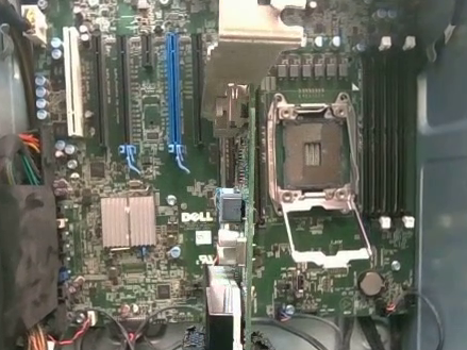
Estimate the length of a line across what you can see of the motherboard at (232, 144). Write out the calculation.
Real size ~ 30.3 cm
Opposite edges: (55, 153), (413, 135)
Size in the image = sqrt((413 - 55)**2 + (153 - 135)**2) = 358 px
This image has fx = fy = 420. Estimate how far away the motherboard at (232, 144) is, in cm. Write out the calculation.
Depth = focal length * real size / size in the image = 420 * 30.3 / 358 = 35.5 cm
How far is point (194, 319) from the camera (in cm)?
36.6
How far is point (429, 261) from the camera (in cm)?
34.9
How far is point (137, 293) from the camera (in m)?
0.363
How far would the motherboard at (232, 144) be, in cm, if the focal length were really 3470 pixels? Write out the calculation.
Depth = focal length * real size / size in the image = 3470 * 30.3 / 358 = 293.7 cm
